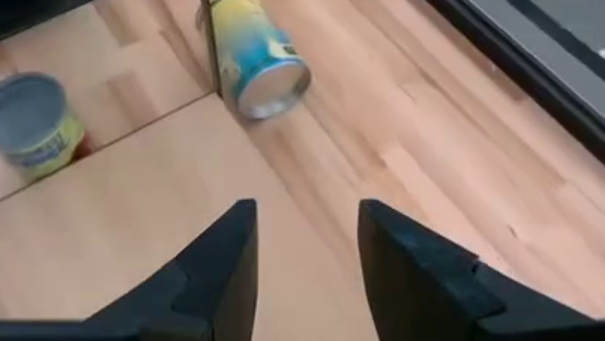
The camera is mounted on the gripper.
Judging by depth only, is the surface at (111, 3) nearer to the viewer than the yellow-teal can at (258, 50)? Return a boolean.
False

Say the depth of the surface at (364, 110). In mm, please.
Approximately 438 mm

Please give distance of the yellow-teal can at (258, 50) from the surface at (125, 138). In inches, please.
Approximately 5.1 in

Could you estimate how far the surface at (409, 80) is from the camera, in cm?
Approximately 45.7 cm

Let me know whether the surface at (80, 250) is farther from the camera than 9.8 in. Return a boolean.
True

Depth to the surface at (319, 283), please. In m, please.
Approximately 0.337 m

